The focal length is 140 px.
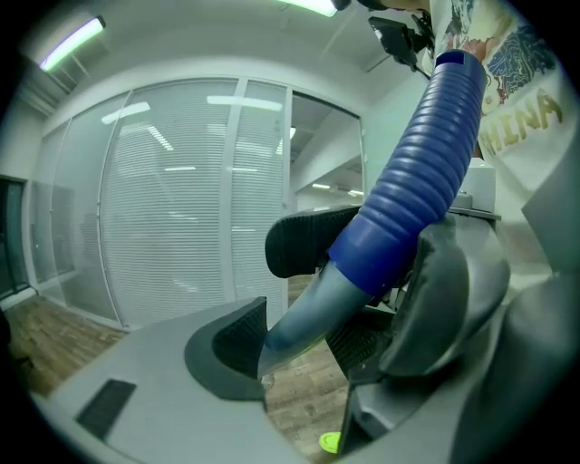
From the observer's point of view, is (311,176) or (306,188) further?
(306,188)

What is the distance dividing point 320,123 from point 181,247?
4020 mm

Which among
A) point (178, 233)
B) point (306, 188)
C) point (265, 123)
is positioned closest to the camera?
point (178, 233)

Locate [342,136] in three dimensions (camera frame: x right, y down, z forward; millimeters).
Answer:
(990, -1960, 2394)

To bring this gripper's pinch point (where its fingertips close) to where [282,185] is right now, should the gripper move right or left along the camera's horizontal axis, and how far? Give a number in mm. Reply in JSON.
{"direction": "left", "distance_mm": 104}

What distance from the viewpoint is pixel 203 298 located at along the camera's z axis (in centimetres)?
94.2

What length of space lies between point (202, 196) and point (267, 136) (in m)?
0.731

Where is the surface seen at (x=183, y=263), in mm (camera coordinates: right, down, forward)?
(-857, 248, 879)

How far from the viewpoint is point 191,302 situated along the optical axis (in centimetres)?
90.7

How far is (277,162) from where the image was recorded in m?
1.073

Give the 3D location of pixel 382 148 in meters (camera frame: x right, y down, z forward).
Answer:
(0.921, -0.865, 1.139)

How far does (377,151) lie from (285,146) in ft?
3.253

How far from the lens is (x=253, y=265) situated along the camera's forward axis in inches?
42.28

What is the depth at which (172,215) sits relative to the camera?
829 mm

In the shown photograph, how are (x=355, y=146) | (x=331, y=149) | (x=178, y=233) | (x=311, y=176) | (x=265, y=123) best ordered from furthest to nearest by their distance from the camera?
1. (x=311, y=176)
2. (x=331, y=149)
3. (x=355, y=146)
4. (x=265, y=123)
5. (x=178, y=233)

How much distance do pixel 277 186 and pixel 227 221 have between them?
493 mm

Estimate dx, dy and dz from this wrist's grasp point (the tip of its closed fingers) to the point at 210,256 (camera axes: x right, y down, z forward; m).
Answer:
(-0.651, 0.144, 0.843)

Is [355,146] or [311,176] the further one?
[311,176]

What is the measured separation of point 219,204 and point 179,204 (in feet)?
1.034

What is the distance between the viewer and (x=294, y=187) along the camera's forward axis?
5033mm

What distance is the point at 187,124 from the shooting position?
30.90 inches

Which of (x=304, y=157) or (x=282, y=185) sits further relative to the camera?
(x=304, y=157)

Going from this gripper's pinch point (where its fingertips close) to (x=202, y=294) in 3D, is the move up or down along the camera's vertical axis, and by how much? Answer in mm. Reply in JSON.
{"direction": "down", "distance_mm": 468}

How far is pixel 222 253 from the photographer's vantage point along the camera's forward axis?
3.222 ft

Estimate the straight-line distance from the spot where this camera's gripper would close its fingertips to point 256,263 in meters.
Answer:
1.042

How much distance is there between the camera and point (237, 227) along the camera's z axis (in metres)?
1.014

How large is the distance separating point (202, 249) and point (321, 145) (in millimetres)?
3594
